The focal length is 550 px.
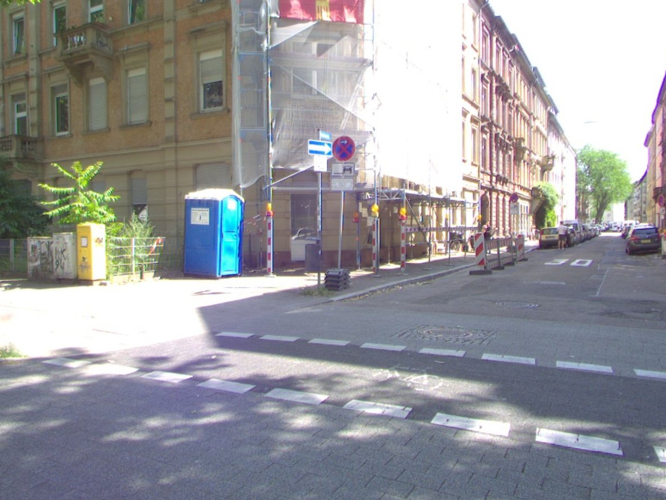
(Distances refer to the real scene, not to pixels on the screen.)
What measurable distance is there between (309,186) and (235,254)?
280 cm

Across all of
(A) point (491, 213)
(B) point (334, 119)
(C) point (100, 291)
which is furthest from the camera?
(A) point (491, 213)

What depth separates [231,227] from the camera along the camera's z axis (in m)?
14.4

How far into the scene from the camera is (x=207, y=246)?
14.0 m

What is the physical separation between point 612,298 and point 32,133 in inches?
876

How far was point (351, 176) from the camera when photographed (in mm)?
12939

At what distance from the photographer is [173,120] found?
61.3 ft

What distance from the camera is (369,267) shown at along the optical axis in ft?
62.2

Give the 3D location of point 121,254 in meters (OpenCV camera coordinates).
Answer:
(-6.04, 0.12, 15.16)

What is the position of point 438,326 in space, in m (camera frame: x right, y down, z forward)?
(1.52, 1.06, 8.20)

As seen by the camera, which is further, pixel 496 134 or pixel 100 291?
pixel 496 134

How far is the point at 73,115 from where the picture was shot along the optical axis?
21.4 metres

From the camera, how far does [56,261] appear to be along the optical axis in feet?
40.3

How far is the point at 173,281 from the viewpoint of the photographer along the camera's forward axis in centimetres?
1309

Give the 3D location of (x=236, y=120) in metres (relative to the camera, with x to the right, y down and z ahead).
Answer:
(-2.86, -3.65, 15.83)

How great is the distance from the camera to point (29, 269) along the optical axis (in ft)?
42.7

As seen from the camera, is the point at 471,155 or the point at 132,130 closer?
the point at 132,130

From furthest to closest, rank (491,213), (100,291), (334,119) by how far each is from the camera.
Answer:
(491,213), (334,119), (100,291)

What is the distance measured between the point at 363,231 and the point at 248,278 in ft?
18.6

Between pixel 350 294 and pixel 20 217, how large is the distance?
1080 cm

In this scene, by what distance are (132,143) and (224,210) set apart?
8.19 meters

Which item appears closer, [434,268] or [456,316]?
[456,316]

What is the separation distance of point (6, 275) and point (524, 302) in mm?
12844
